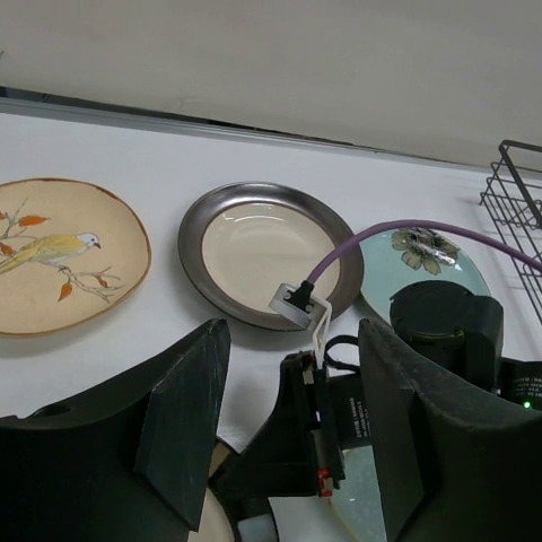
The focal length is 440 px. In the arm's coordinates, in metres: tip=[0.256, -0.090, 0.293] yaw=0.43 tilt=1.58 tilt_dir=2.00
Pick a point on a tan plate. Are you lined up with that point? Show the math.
Tan plate: at (46, 253)
Going straight down, the gripper lands at: (207, 508)
Gap right in the picture ~ -0.194 m
Gap up in the picture ~ 0.221 m
Picture right, in the arm's axes = (cos(yaw), sin(yaw)) = (cos(0.43), sin(0.43)) = (0.909, 0.417)
Picture up, in the arm's axes = (-sin(yaw), cos(yaw)) = (-0.417, 0.909)
Move = gap right * picture right + gap up * picture up = -0.194 * (0.909, 0.417) + 0.221 * (-0.417, 0.909) = (-0.269, 0.120) m
New position = tip + move = (0.256, -0.090) + (-0.269, 0.120) = (-0.013, 0.030) m
Length of the move = sqrt((-0.269)**2 + 0.120**2) = 0.295 m
Lined up (within 0.02 m)? 0.295 >= 0.02, so no
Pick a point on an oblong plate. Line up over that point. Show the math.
Oblong plate: at (219, 202)
Going straight down, the gripper lands at: (207, 508)
Gap right in the picture ~ -0.034 m (as if seen from straight overhead; perspective puts the point's pixel right of the landing spot)
Gap up in the picture ~ 0.339 m
Picture right, in the arm's axes = (cos(yaw), sin(yaw)) = (cos(0.43), sin(0.43)) = (0.909, 0.417)
Picture up, in the arm's axes = (-sin(yaw), cos(yaw)) = (-0.417, 0.909)
Move = gap right * picture right + gap up * picture up = -0.034 * (0.909, 0.417) + 0.339 * (-0.417, 0.909) = (-0.172, 0.294) m
New position = tip + move = (0.256, -0.090) + (-0.172, 0.294) = (0.084, 0.204) m
Length of the move = sqrt((-0.172)**2 + 0.294**2) = 0.341 m
Lined up already (within 0.02 m)? 0.341 >= 0.02, so no
